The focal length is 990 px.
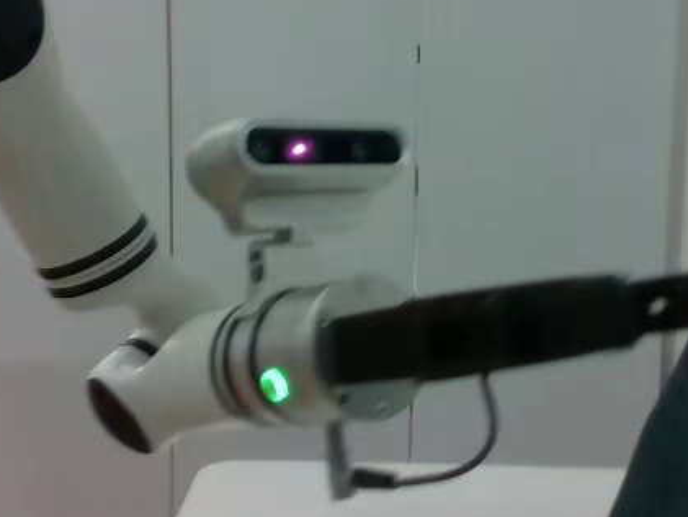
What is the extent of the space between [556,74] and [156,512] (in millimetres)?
898

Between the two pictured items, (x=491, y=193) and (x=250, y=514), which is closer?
(x=250, y=514)

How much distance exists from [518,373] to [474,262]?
0.584 feet

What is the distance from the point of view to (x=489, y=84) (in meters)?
1.398

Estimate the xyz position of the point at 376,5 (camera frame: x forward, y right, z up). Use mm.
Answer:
(1398, 46, 360)

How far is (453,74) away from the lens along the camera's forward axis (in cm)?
140.1

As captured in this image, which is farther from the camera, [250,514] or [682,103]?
[682,103]

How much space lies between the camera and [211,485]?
71.0 centimetres

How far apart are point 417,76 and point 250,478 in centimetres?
82.6

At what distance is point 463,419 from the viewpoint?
58.28 inches

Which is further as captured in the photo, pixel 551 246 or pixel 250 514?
pixel 551 246

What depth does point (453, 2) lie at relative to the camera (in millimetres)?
1388

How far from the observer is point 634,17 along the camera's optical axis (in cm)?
136.5

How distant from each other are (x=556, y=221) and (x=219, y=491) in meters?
0.846

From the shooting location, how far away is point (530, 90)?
1394 millimetres

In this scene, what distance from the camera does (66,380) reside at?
1.550 meters

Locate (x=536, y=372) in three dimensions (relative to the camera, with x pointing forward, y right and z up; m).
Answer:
(1.452, 0.284, -0.167)

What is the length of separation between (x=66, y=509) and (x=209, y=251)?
1.545 ft

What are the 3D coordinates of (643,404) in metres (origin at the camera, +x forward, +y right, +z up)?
(1.438, 0.435, -0.213)

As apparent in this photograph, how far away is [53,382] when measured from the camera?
1552mm

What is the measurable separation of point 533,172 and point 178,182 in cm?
51.7
